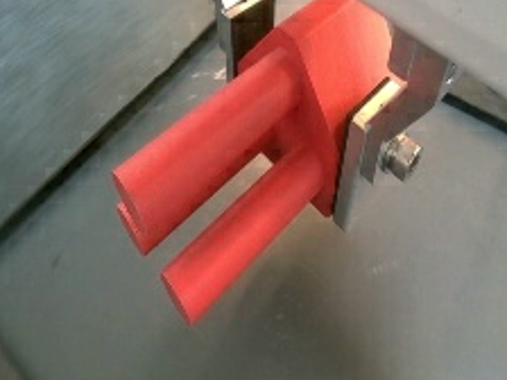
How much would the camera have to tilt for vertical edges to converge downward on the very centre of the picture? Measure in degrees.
41
